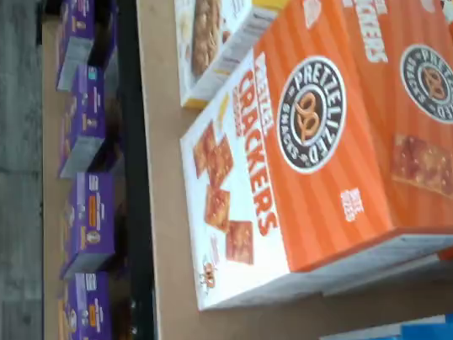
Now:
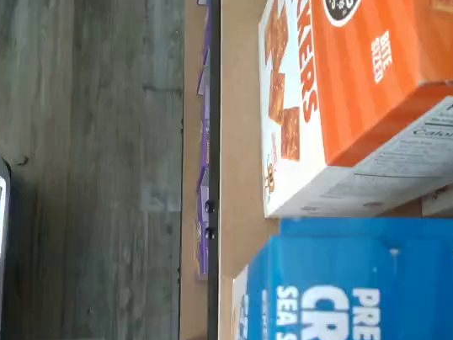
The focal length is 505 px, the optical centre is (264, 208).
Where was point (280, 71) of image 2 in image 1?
[223, 188]
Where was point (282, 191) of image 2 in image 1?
[227, 288]
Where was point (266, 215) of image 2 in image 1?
[201, 307]
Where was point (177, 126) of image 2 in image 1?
[33, 209]
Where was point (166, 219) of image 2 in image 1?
[23, 308]
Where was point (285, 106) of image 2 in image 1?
[230, 218]
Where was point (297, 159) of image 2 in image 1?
[249, 263]
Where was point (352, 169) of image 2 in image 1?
[308, 273]
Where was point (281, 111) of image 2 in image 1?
[226, 221]
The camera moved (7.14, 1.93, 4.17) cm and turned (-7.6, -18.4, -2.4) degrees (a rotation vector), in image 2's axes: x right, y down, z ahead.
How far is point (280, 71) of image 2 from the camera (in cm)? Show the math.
Same point in image 1: (223, 188)
Lens distortion: small
Corrected for the turn = (223, 188) rotated by (7.6, 18.4, 2.4) degrees = (391, 120)
Parallax in x = 391 - 280 = 111 px
Pixels from centre = 391 - 264 = 127 px
Depth = (focal length × move right - pixels from centre × move ahead) / parallax = (505 × 7.14 - 127 × 4.17) / 111 = (3605.7 - 529.59) / 111 = 3076.11 / 111 = 27.7 cm
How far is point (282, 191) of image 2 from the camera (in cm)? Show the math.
Same point in image 1: (227, 288)
Lens distortion: small
Corrected for the turn = (227, 288) rotated by (7.6, 18.4, 2.4) degrees = (390, 223)
Parallax in x = 390 - 282 = 108 px
Pixels from centre = 390 - 264 = 126 px
Depth = (focal length × move right - pixels from centre × move ahead) / parallax = (505 × 7.14 - 126 × 4.17) / 108 = (3605.7 - 525.42) / 108 = 3080.28 / 108 = 28.5 cm
